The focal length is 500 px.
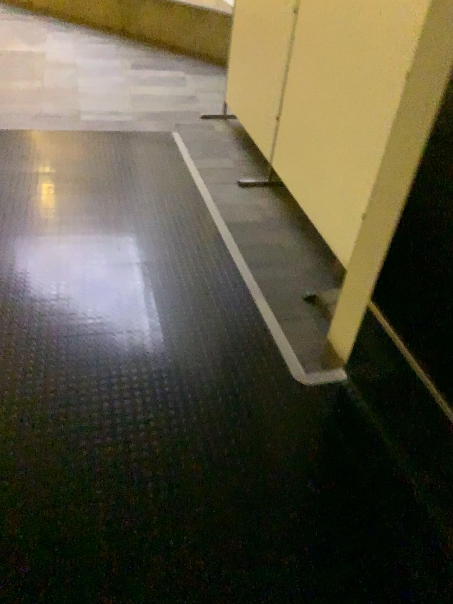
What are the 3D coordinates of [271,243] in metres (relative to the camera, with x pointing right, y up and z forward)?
(0.26, 0.30, 2.88)

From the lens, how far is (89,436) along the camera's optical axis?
1545 millimetres

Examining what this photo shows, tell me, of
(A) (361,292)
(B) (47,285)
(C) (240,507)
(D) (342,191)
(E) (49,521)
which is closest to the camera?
(E) (49,521)

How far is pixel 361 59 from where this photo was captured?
2205mm

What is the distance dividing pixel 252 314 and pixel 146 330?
17.7 inches

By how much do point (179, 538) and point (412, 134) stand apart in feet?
4.10

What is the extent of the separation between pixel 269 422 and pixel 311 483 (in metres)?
0.25

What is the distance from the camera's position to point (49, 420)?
1577 millimetres

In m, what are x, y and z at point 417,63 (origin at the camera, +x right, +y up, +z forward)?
(0.49, 0.59, 1.28)

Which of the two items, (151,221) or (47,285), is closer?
(47,285)

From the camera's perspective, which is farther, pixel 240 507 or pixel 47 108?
pixel 47 108

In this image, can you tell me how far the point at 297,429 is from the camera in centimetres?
164

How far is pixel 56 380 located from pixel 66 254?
82cm

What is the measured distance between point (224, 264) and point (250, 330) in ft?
1.64

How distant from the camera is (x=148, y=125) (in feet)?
13.1

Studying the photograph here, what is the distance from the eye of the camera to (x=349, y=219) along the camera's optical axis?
7.83 feet

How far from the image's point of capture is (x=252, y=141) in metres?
3.81

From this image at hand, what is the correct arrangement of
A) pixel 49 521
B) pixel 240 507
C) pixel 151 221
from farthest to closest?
pixel 151 221, pixel 240 507, pixel 49 521

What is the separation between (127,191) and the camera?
9.80ft

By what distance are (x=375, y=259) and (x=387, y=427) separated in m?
0.55

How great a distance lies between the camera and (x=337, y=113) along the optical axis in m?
2.45

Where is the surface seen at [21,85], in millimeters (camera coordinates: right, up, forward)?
(-1707, 1759, 4215)

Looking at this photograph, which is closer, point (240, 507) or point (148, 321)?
point (240, 507)
